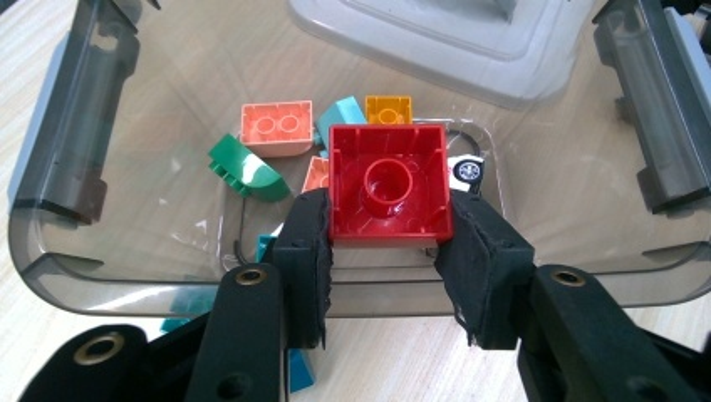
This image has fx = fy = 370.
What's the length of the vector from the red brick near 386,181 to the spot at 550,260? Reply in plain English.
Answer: Somewhere around 181 mm.
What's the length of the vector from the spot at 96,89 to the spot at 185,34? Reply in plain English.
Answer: Somewhere around 191 mm.
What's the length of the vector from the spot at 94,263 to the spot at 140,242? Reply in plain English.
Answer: Somewhere around 138 mm.
